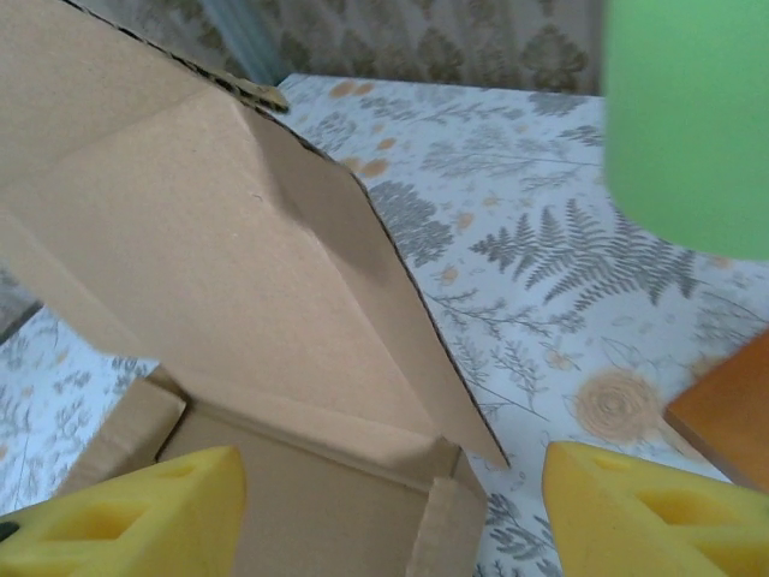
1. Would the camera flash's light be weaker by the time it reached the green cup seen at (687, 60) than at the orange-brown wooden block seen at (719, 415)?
no
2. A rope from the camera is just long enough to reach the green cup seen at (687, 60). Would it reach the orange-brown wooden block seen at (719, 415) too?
no
